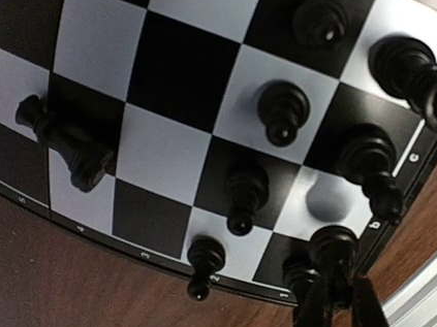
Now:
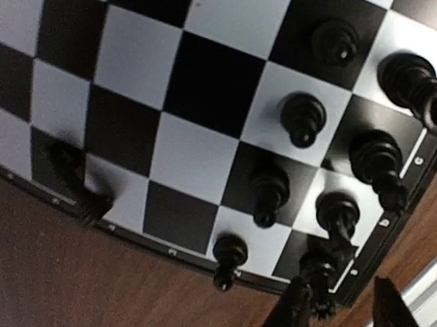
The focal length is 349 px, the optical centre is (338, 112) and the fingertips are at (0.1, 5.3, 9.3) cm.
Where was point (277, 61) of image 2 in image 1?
[253, 44]
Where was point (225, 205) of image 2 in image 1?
[199, 207]
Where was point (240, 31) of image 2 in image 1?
[211, 11]
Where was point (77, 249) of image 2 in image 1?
[50, 249]
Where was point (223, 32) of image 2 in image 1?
[192, 12]
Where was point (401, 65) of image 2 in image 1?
[396, 50]
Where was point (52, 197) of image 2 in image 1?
[18, 196]
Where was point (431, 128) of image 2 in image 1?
[433, 124]
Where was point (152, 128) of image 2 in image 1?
[116, 121]
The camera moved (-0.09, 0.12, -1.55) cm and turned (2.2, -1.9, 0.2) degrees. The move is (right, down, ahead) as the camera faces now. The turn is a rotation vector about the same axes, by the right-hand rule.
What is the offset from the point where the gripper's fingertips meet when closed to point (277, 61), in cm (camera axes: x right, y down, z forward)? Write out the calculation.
Match in image 1: (253, 44)
Lens distortion: small
Corrected for the turn = (253, 44) rotated by (-2.2, 1.9, -0.2) degrees = (265, 59)
Disparity in x = 265 - 277 = -12 px
Pixels from centre = 265 - 338 = -73 px
Depth = (focal length × move right - pixels from centre × move ahead) / disparity = (349 × (-0.09) - (-73) × (-1.55)) / (-12) = (-31.41 - 113.15) / (-12) = -144.56 / (-12) = 12.0 cm
Right of the camera = (x - centre x) × depth / focal length = (277 - 338) × 12.0 / 349 = -2.1 cm
Down from the camera = (y - centre y) × depth / focal length = (61 - 112) × 12.0 / 349 = -1.8 cm
From the fingertips = (right, down, depth) - fingertips = (-2.1, -1.8, 12.0) - (0.1, 5.3, 9.3) = (-2.2, -7.1, 2.7) cm
If I closed now, would that point be between the fingertips? no
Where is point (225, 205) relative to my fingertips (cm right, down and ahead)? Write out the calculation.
Match in image 1: (199, 207)
Lens distortion: large, but it has little effect on this depth
Corrected for the turn = (199, 207) rotated by (-2.2, 1.9, -0.2) degrees = (211, 221)
Disparity in y = 221 - 205 = 16 px
Pixels from centre = 221 - 112 = 109 px
Depth = (focal length × move down - pixels from centre × move ahead) / disparity = (349 × 0.12 - 109 × (-1.55)) / 16 = (41.88 - (-168.95)) / 16 = 210.83 / 16 = 13.2 cm
Right of the camera ≈ -4.6 cm
Down from the camera ≈ 3.8 cm
From the fingertips = (right, down, depth) - fingertips = (-4.6, 3.8, 13.2) - (0.1, 5.3, 9.3) = (-4.7, -1.5, 3.9) cm
If I closed now, would that point be between the fingertips? no
